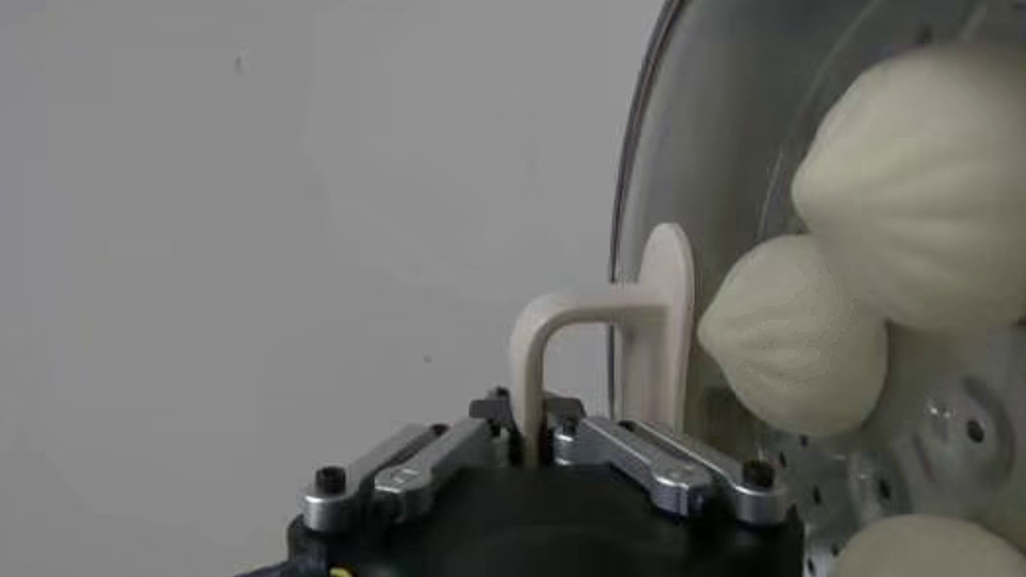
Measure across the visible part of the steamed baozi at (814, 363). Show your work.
Physical size ≈ 7.0 cm
Endpoints: (732, 269), (862, 418)
Size in pixels = √((862 - 732)² + (418 - 269)²) = 198 px
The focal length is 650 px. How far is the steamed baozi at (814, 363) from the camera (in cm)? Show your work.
Depth = focal length × physical size / size in pixels = 650 × 7.0 / 198 = 23.0 cm
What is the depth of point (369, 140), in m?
0.488
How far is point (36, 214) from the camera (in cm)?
48.7
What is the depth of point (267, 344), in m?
0.504
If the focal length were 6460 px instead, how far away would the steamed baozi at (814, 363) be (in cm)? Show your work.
Depth = focal length × physical size / size in pixels = 6460 × 7.0 / 198 = 228.4 cm
